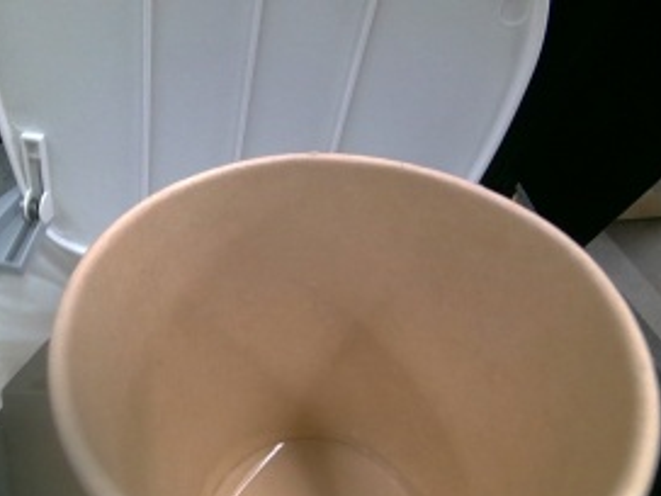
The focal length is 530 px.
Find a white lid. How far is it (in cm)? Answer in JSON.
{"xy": [151, 91], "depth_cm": 17.5}
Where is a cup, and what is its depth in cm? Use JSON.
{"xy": [356, 385], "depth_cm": 14.7}
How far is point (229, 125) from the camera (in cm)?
18.1
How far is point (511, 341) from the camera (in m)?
0.093
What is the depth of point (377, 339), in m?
0.131
